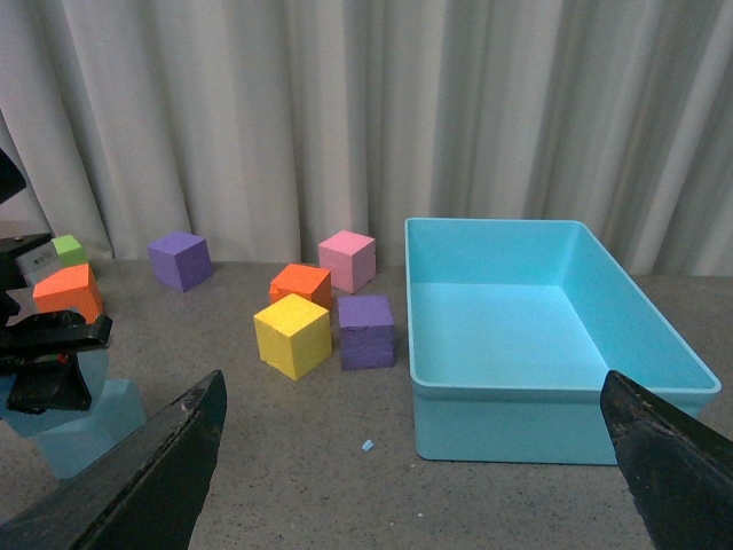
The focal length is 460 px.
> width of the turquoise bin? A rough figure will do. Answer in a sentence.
For the turquoise bin, the width is 28cm.
